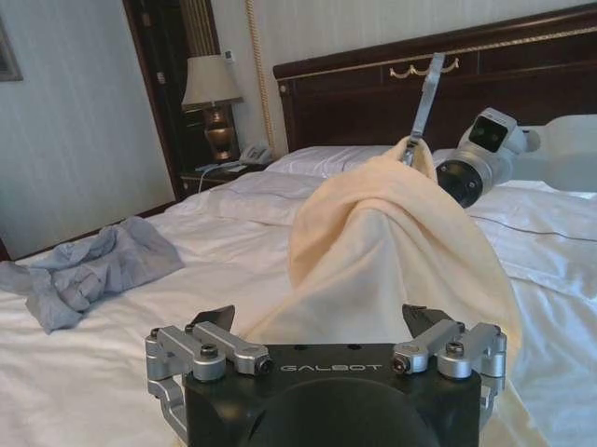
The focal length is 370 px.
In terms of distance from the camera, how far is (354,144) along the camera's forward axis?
7.246 feet

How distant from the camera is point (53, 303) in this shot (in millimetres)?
872

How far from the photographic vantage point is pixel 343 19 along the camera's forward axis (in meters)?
1.993

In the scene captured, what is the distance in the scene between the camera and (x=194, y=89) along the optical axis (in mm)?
2443

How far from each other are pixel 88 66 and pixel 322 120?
2193mm

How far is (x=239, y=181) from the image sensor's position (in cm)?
187.3

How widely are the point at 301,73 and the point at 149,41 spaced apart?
190.3cm

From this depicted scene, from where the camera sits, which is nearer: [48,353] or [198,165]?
[48,353]

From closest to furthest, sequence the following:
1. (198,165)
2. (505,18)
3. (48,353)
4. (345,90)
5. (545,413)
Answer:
(545,413)
(48,353)
(505,18)
(345,90)
(198,165)

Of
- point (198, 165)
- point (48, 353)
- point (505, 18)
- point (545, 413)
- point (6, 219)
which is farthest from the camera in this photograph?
point (198, 165)

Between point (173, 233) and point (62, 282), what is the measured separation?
1.664 feet

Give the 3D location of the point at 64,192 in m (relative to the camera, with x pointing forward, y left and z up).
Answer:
(3.067, 1.982, 0.301)

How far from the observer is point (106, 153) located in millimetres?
3279

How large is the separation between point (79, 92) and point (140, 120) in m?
0.547

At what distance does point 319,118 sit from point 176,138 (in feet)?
6.221

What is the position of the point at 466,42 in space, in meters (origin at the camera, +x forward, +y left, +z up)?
(1.632, -0.743, 0.832)

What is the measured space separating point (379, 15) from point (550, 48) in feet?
2.678

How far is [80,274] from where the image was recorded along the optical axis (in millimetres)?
962

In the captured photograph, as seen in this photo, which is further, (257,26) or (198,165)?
(198,165)

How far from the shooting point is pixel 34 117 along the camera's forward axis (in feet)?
9.298

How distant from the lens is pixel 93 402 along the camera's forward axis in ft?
2.037

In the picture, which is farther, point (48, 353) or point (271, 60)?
point (271, 60)

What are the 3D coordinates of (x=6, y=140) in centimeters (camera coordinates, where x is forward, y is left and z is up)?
(272.8, 219.8, 66.0)
